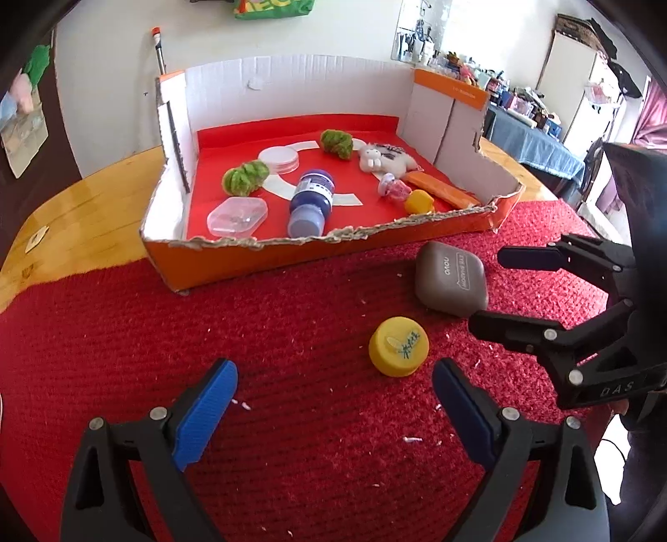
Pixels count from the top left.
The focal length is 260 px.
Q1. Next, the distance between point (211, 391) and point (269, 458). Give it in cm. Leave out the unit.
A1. 4.2

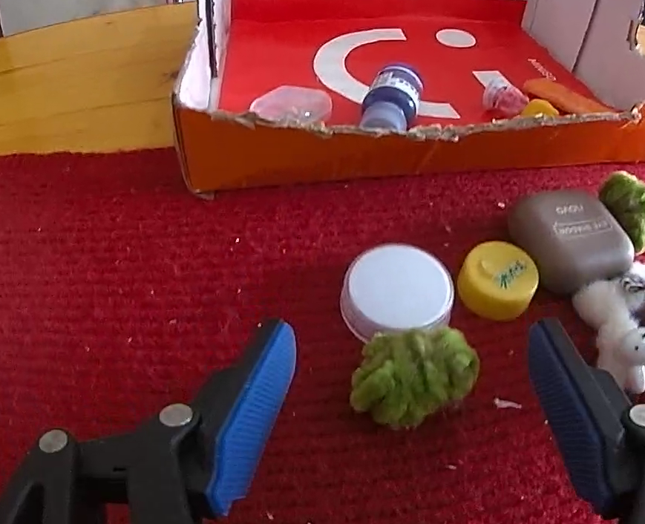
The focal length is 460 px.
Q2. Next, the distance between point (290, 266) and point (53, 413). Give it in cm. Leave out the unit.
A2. 10.6

